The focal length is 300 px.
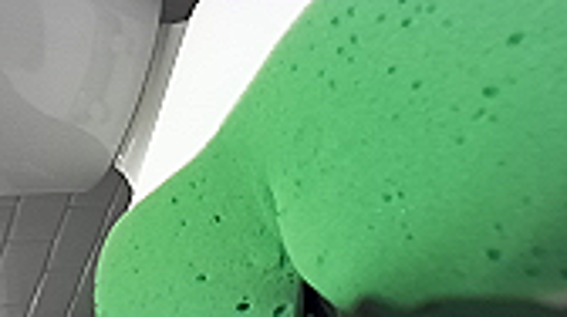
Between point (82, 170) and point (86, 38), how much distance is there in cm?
17.5

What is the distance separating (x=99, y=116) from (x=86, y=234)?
40.4 cm

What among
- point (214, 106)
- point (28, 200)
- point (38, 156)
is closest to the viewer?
point (214, 106)

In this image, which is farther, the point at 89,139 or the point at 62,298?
the point at 62,298

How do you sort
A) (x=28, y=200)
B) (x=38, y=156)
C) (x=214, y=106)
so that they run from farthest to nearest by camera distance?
1. (x=28, y=200)
2. (x=38, y=156)
3. (x=214, y=106)

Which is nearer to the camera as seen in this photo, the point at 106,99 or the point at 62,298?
the point at 106,99

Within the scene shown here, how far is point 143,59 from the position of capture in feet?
1.252

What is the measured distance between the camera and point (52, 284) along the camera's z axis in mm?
658

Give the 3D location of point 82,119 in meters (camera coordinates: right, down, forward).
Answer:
(-0.240, -0.052, 0.365)

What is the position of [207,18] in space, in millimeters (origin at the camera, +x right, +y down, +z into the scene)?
(-66, -139, 285)

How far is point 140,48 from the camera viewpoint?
375 millimetres

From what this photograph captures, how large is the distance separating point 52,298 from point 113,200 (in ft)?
0.904

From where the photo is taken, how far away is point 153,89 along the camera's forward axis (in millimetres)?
400

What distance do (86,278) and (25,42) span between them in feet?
2.005

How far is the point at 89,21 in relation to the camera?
0.331 meters

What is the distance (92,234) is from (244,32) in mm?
632

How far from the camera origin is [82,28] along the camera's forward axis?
1.079 ft

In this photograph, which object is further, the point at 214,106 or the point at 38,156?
the point at 38,156

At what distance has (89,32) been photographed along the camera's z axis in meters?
0.334

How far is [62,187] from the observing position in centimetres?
40.9

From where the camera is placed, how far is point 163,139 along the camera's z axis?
302 mm

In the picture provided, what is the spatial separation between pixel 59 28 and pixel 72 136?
4.98 inches

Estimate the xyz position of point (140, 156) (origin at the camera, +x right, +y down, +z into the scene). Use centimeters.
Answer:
(-18.7, -0.6, 40.6)
